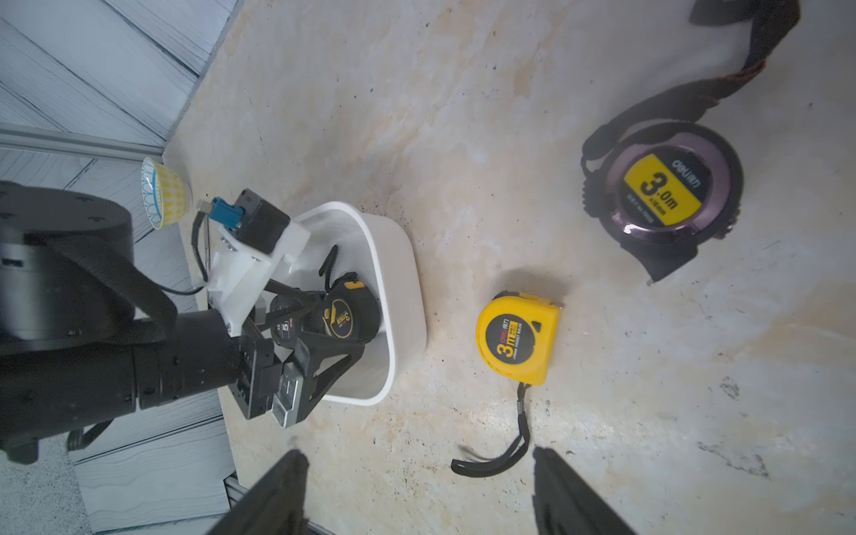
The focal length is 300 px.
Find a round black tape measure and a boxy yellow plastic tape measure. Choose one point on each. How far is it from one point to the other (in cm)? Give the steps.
Round black tape measure: at (664, 190), depth ≈ 14.6 cm
Boxy yellow plastic tape measure: at (518, 322), depth ≈ 20.9 cm
Offset in the image plane ≈ 8.4 cm
Depth offset = 20.9 - 14.6 = 6.3 cm
Distance = sqrt(offset in the image plane^2 + depth offset^2) = sqrt(8.4^2 + 6.3^2) = 10.5 cm
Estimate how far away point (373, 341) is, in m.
0.331
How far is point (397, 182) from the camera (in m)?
0.284
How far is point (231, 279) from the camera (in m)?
0.206
